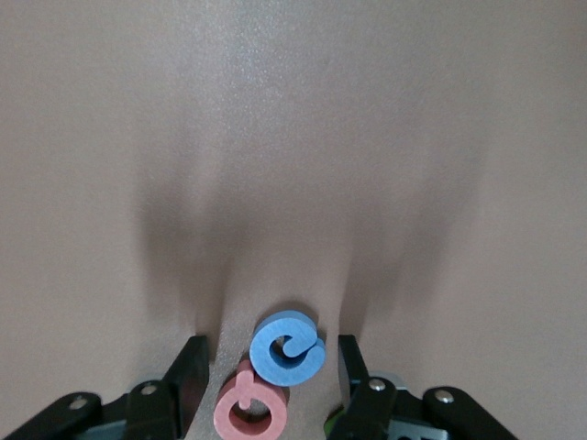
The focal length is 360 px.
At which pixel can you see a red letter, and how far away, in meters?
(249, 411), 0.166 meters

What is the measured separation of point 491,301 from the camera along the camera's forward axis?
16.3cm

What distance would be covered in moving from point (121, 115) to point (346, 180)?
9.6 centimetres

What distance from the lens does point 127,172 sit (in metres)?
0.147

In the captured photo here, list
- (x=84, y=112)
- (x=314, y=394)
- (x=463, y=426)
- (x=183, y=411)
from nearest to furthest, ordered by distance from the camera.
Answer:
(x=463, y=426)
(x=183, y=411)
(x=84, y=112)
(x=314, y=394)

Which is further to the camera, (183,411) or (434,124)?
(434,124)

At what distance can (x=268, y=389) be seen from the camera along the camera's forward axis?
0.158 metres

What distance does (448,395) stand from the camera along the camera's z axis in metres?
0.102

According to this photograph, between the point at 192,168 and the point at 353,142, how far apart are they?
6.8cm

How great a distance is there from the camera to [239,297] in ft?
0.517

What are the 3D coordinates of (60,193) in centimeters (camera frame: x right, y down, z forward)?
(-9.8, -1.2, 14.7)

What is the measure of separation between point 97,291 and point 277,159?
0.098m

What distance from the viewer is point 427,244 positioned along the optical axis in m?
0.157

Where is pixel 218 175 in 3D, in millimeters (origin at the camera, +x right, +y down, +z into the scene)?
(-32, -19, 149)

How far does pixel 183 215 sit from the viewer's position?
0.495ft

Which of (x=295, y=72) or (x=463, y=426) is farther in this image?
(x=295, y=72)

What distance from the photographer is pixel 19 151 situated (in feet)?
0.472
